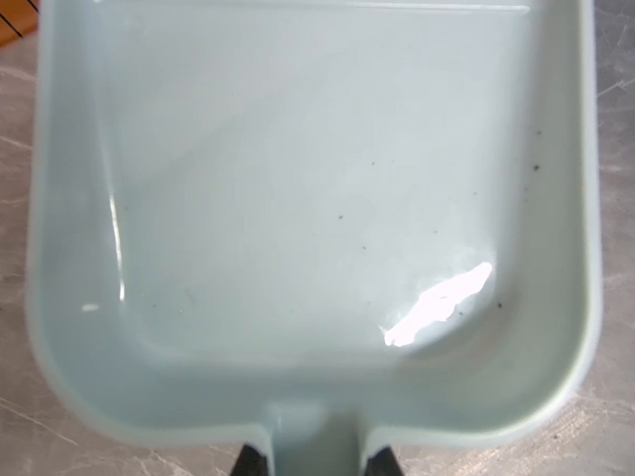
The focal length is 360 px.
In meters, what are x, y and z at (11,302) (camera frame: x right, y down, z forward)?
(-0.281, 0.055, 0.329)

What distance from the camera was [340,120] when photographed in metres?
0.10

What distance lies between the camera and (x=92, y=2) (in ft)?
0.31

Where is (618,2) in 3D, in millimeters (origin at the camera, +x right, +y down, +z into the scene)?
(347, -253, 399)

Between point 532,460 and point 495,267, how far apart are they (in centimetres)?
26.7

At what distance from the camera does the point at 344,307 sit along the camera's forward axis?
0.10 metres

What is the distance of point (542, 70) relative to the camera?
10.1cm

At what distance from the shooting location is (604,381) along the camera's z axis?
29.9 cm

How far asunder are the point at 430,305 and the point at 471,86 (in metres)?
0.06

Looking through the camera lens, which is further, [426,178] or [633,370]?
[633,370]

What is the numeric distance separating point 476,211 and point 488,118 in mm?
25

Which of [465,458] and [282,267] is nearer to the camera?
[282,267]

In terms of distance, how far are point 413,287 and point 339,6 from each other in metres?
0.08

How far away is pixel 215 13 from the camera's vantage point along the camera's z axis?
0.10 m

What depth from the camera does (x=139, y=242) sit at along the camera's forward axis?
0.329 feet

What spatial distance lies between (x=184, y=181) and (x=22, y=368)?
33.0 centimetres

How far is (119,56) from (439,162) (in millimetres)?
93

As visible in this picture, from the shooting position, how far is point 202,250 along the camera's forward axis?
0.330 feet

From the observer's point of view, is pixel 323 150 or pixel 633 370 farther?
pixel 633 370

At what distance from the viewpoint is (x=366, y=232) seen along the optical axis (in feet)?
0.32

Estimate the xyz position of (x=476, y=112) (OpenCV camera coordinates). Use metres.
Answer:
(0.044, -0.033, 0.099)
